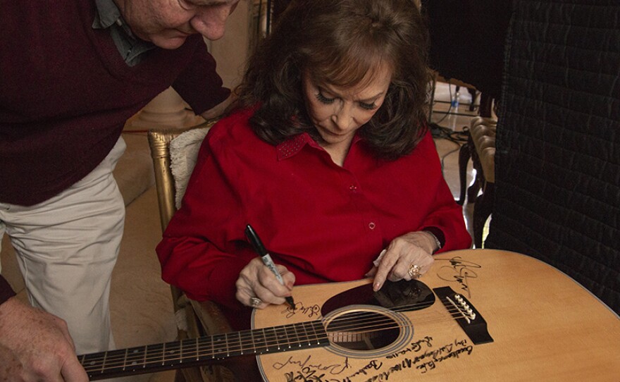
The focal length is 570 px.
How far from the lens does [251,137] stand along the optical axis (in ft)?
4.31

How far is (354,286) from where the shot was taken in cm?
120

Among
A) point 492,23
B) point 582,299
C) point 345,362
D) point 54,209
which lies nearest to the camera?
point 345,362

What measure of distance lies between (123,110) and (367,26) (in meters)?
0.55

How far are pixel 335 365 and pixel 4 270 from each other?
1.84 m

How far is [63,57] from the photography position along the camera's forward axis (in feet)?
3.38

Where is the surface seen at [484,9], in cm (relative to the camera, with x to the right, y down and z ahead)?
(56, -58, 184)

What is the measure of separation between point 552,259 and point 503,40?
714 millimetres

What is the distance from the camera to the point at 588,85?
1355 mm

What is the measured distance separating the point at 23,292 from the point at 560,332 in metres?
2.09

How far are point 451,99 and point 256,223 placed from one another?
4.40m

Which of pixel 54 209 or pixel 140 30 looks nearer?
pixel 140 30

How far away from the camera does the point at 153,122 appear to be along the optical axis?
12.0 feet

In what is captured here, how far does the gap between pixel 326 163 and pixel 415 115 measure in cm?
26

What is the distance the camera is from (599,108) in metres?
1.34

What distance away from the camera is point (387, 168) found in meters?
1.41

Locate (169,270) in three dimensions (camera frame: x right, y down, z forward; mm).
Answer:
(-311, 177, 1271)

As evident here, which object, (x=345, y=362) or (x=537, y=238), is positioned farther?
(x=537, y=238)

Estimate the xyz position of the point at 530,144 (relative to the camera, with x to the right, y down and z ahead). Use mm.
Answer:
(596, -124, 1547)

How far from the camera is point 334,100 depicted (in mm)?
1215

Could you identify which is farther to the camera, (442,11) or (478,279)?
(442,11)

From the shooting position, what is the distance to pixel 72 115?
1.16 metres

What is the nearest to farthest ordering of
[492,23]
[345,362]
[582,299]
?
[345,362], [582,299], [492,23]
